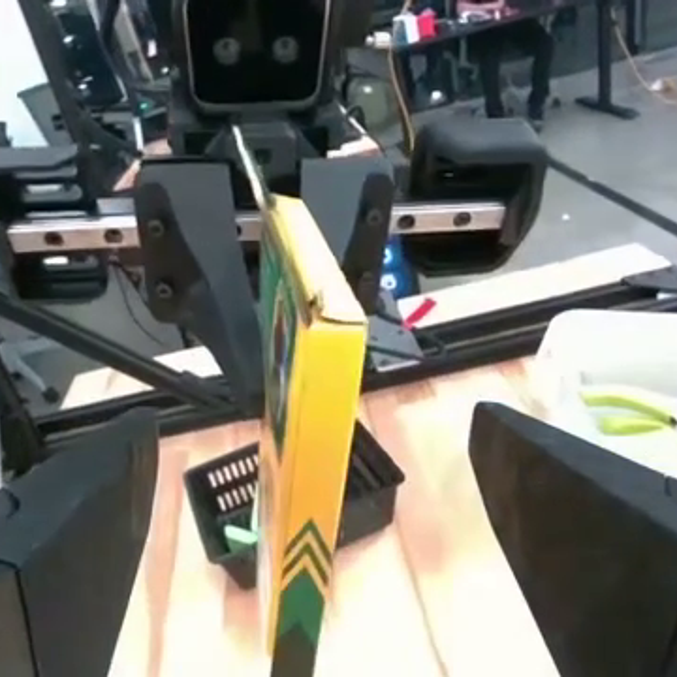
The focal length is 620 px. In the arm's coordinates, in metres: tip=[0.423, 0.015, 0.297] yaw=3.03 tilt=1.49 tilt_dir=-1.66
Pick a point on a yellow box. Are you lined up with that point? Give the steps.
Yellow box: pixel (313, 316)
Spot straight below the gripper: (328, 441)
Gap right in the picture ≈ 0.004 m
Gap up in the picture ≈ -0.010 m, after correcting for the viewing angle (in raw pixels, the point is above the landing spot)
Picture right, in the arm's axes = (cos(yaw), sin(yaw)) = (cos(3.03), sin(3.03)) = (-0.994, 0.111)
Picture up, in the arm's axes = (-sin(yaw), cos(yaw)) = (-0.111, -0.994)
Move = gap right * picture right + gap up * picture up = 0.004 * (-0.994, 0.111) + (-0.010) * (-0.111, -0.994) = (-0.003, 0.010) m
Goal = tip + move = (0.423, 0.015) + (-0.003, 0.010) = (0.420, 0.025) m
Length of the move = sqrt((-0.003)^2 + 0.010^2) = 0.010 m
Lined up (within 0.02 m)? 0.010 < 0.02, so yes
